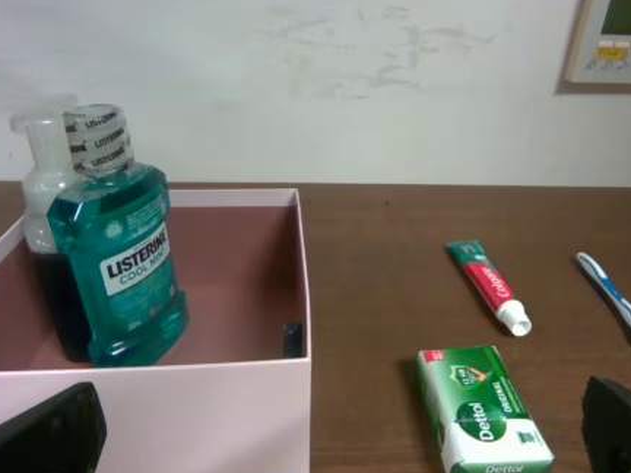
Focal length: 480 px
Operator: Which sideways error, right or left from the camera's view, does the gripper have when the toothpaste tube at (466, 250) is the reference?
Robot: left
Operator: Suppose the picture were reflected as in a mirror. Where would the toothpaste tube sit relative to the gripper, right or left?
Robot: left
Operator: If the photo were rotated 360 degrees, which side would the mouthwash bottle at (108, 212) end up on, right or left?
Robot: left
